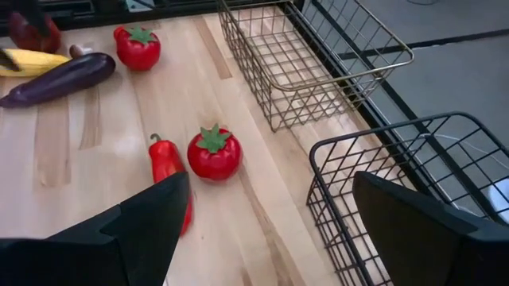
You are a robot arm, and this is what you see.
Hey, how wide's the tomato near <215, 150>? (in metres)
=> roughly 0.065 m
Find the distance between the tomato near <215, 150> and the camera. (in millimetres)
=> It's 305 mm away.
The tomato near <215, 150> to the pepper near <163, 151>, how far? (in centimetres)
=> ~7.4 cm
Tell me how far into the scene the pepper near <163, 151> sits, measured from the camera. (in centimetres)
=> The camera is 33.0 cm from the pepper near <163, 151>.
